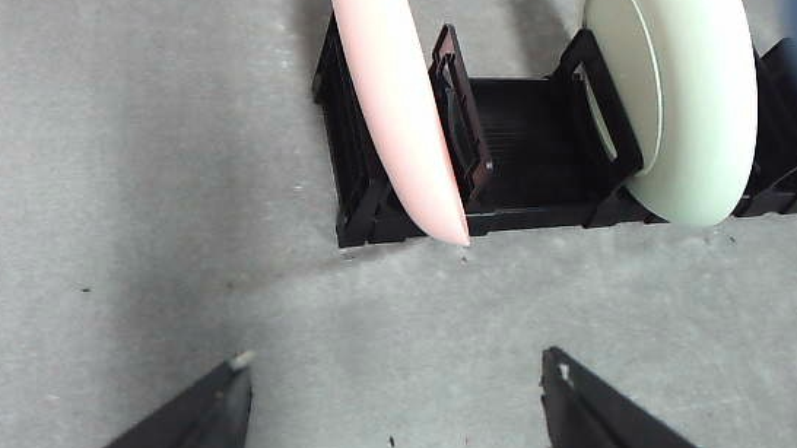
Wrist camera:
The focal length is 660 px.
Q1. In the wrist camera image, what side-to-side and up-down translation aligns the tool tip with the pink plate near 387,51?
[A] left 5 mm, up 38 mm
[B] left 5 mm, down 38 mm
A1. [A] left 5 mm, up 38 mm

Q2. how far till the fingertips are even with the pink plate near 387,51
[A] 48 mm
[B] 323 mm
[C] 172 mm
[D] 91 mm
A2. [C] 172 mm

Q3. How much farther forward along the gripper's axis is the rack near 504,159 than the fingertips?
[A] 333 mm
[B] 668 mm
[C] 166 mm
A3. [A] 333 mm

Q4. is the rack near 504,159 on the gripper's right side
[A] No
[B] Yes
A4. [B] Yes

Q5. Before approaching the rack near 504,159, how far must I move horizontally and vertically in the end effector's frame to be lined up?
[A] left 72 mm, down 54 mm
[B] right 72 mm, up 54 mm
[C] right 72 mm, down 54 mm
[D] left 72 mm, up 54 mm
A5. [C] right 72 mm, down 54 mm

